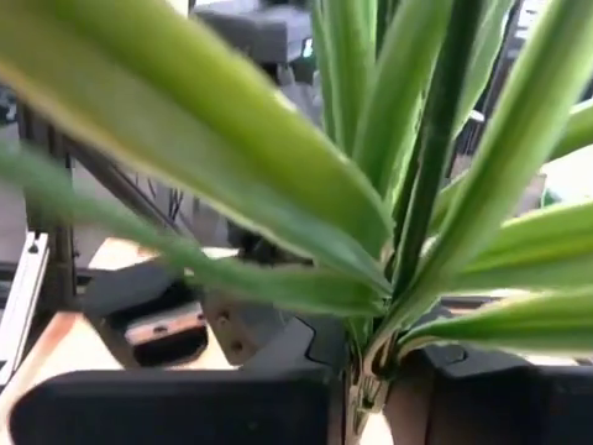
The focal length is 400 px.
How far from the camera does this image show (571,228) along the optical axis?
62 mm

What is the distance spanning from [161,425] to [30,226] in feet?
1.691

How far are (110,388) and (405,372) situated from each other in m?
0.052

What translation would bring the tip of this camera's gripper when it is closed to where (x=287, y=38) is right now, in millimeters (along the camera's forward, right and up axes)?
(91, -24, 109)

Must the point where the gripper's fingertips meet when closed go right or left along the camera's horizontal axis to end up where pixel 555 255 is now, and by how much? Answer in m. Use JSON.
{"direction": "right", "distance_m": 0.024}

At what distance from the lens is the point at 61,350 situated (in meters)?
0.465

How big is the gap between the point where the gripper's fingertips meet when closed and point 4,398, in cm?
44.4

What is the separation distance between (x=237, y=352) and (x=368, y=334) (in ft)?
0.379

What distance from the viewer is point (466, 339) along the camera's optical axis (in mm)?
65

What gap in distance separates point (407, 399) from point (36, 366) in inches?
19.10

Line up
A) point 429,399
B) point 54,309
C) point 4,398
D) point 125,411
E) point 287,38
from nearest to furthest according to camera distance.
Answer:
point 125,411, point 429,399, point 287,38, point 4,398, point 54,309

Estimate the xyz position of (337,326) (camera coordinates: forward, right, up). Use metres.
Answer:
(0.072, 0.008, -0.019)

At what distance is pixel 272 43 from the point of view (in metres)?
0.199

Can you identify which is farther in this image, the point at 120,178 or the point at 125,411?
the point at 120,178

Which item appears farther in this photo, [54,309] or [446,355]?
[54,309]

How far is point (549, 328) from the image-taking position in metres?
0.063

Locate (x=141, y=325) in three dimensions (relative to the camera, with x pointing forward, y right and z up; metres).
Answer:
(0.179, -0.066, -0.044)

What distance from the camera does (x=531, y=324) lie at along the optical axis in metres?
0.063

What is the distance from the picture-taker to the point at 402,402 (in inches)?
2.92

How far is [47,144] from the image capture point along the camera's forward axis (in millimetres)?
427

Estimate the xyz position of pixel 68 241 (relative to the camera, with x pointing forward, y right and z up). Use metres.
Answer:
(0.488, -0.263, -0.022)

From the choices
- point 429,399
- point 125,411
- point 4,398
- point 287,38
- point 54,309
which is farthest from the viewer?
point 54,309

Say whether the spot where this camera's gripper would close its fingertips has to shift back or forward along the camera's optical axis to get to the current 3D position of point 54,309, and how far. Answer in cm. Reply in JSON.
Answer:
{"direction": "forward", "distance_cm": 40.3}

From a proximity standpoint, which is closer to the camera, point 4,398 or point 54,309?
point 4,398

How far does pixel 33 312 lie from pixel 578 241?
529 mm

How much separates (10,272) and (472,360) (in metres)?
0.618

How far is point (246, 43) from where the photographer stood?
7.89 inches
